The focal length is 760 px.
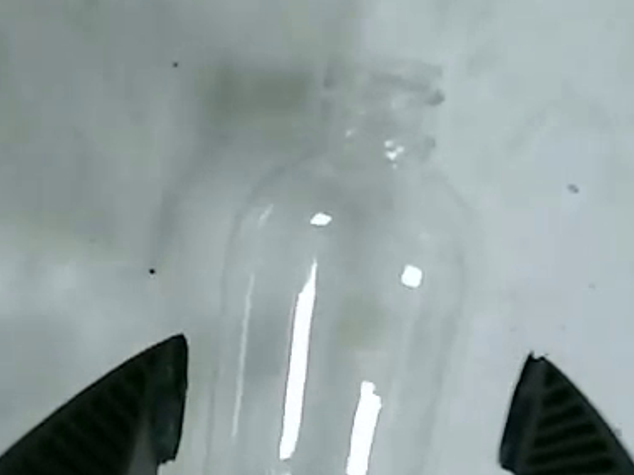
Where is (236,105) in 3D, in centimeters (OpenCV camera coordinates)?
(-1.4, -2.4, 13.8)

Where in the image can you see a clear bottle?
(331, 391)

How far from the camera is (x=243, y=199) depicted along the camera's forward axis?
14.3cm

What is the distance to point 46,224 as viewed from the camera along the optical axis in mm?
134

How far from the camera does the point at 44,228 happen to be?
0.134 metres

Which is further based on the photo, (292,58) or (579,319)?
(579,319)

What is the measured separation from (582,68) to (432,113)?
3.1 cm

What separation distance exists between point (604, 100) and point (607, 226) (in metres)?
0.026

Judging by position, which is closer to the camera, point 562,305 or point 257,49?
point 257,49

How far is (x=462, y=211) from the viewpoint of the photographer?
15.5 centimetres

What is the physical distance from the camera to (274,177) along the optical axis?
0.470ft

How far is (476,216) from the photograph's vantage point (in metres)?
0.157

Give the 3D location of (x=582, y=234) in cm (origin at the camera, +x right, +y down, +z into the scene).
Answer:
(5.5, 0.0, 16.5)

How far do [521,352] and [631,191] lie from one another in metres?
0.040

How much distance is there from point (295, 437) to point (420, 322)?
0.117 ft

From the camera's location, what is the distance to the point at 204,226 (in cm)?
14.2

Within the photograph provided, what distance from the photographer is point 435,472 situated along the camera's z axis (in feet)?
0.564
